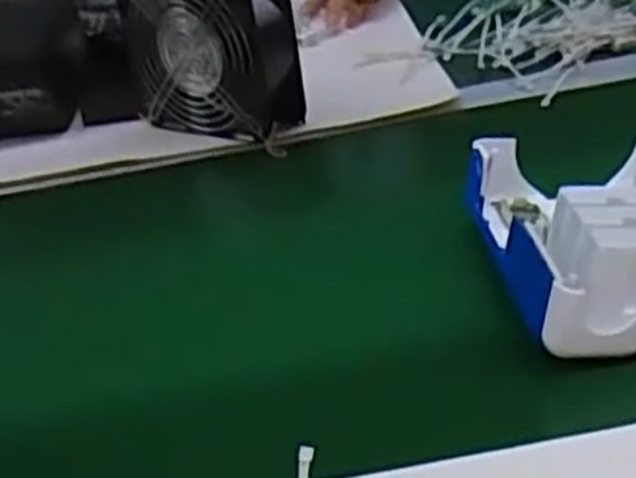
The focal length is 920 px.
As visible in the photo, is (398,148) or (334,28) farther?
(334,28)

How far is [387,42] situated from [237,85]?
0.231 metres

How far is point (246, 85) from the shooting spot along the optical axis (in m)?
0.743

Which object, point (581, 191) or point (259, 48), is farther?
point (259, 48)

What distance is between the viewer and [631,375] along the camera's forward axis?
2.557ft

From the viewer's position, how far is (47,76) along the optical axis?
863mm

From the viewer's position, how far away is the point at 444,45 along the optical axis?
904 millimetres

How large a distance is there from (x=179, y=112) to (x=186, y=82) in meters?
0.031

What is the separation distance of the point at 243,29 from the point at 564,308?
0.357 metres

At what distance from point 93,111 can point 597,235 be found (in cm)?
58.7

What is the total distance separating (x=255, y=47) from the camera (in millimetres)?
725

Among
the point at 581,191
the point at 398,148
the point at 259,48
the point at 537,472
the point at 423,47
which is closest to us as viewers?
the point at 537,472

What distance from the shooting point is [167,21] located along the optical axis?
0.766 metres

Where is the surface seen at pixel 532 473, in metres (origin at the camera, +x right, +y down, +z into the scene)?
(0.103, 0.112, 0.434)

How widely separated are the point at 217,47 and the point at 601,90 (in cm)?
34.5

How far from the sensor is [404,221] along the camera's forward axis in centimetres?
81.1

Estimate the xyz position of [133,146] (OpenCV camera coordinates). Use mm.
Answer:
(-166, -83, 837)

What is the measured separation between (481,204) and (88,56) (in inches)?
18.27

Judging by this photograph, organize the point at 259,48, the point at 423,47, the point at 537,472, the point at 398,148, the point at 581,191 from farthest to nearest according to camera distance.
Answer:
1. the point at 423,47
2. the point at 398,148
3. the point at 259,48
4. the point at 581,191
5. the point at 537,472

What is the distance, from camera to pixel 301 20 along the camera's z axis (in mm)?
959

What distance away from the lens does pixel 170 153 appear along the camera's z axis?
32.43 inches

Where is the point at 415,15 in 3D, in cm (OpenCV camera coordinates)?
(10.4, -23.7, 98.6)

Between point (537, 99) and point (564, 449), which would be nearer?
point (564, 449)
